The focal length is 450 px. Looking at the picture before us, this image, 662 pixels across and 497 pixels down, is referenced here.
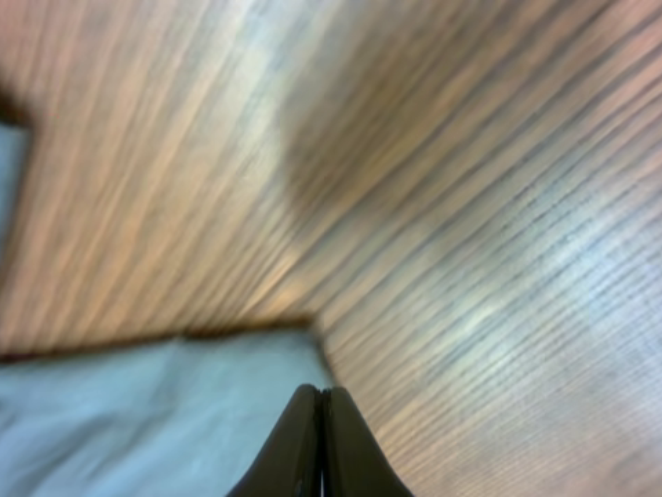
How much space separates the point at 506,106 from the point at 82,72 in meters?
0.134

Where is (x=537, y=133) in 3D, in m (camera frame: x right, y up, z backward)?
(0.062, 0.035, -0.135)

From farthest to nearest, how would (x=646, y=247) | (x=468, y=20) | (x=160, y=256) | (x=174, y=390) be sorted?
1. (x=174, y=390)
2. (x=160, y=256)
3. (x=646, y=247)
4. (x=468, y=20)

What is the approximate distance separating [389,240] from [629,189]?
7.6 cm

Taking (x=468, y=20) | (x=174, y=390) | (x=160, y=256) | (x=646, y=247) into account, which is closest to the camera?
(x=468, y=20)

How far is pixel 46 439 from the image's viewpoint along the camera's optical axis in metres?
0.219

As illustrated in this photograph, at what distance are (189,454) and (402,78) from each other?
0.644 ft

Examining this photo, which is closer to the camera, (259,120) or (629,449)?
(259,120)

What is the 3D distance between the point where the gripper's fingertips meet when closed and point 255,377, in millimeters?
104

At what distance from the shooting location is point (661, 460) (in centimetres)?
18.8

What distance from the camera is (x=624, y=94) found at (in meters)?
0.128

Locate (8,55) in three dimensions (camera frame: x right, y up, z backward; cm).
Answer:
(-10.5, 6.3, -14.2)

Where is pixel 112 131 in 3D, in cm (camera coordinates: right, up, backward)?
(-7.4, 4.0, -15.0)

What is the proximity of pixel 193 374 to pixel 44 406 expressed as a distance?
83 mm

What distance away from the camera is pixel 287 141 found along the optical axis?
14.5 centimetres

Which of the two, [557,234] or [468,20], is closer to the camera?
[468,20]

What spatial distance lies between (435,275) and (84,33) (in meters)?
0.139

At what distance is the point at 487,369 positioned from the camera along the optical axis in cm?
17.7

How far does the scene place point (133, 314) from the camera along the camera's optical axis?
184 millimetres

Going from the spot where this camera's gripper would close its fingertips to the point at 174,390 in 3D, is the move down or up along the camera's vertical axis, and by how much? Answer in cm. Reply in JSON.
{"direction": "down", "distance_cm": 2.9}

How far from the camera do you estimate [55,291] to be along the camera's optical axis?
0.602ft

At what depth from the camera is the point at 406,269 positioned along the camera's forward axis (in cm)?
16.1

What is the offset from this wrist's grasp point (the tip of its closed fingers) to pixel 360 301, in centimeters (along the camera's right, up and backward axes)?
(1.4, 1.4, -7.4)

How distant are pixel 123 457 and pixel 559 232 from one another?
223 mm

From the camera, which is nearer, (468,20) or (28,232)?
(468,20)

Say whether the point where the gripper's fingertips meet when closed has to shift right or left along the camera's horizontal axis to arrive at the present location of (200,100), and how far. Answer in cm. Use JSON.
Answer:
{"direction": "left", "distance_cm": 3.9}

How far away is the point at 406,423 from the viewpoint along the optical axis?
0.194m
